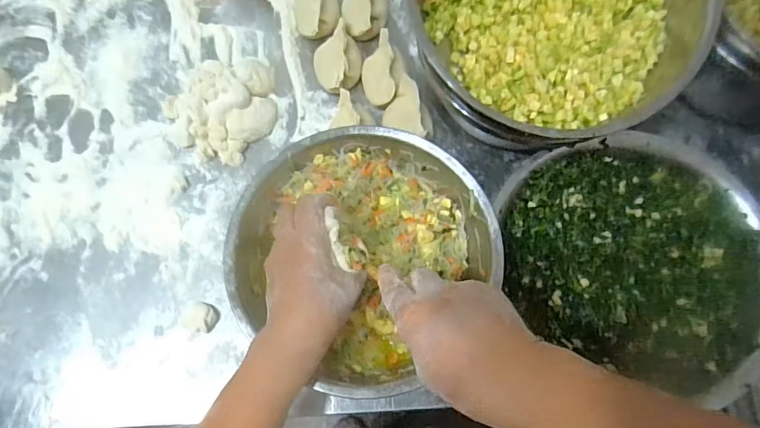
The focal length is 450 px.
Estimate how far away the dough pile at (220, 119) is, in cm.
56.0
